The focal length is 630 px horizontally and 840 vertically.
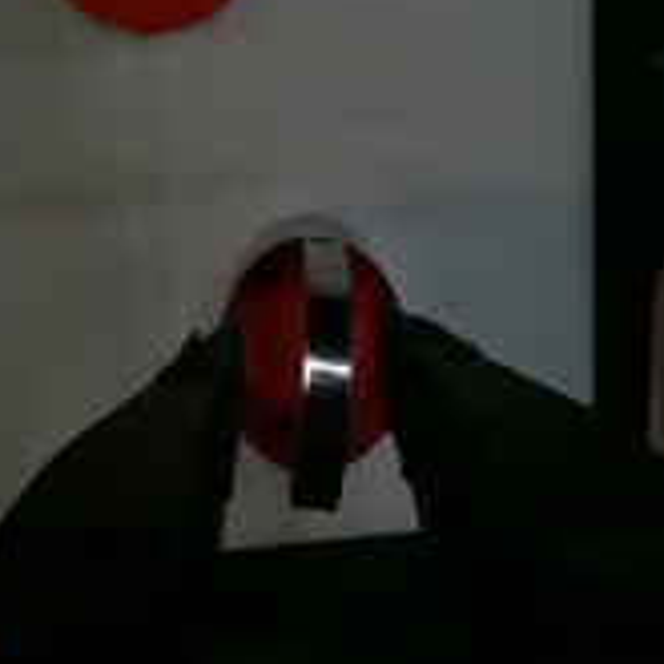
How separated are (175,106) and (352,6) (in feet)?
0.21

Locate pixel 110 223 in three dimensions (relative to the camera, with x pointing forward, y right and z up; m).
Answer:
(0.208, -0.076, 0.028)

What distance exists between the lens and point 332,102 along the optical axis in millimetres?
209

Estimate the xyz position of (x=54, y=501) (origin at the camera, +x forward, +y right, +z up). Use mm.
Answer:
(77, -35, -16)

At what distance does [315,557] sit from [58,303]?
4.61 inches

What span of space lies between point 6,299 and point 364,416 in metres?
0.13

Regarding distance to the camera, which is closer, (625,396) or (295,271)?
(295,271)

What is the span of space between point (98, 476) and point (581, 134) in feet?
0.63

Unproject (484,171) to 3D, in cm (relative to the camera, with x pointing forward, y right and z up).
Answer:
(22.0, 5.2, 4.2)

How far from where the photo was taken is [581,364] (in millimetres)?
238

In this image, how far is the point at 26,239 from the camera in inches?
8.10

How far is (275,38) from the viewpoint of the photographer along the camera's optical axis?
0.20 metres

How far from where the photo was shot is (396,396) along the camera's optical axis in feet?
0.44

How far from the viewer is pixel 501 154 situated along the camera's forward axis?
21.9 cm

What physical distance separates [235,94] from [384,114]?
1.99 inches

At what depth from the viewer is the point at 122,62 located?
7.82 inches

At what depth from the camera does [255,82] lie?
205mm

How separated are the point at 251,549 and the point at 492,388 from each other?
15.5 centimetres

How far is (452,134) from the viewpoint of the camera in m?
0.22
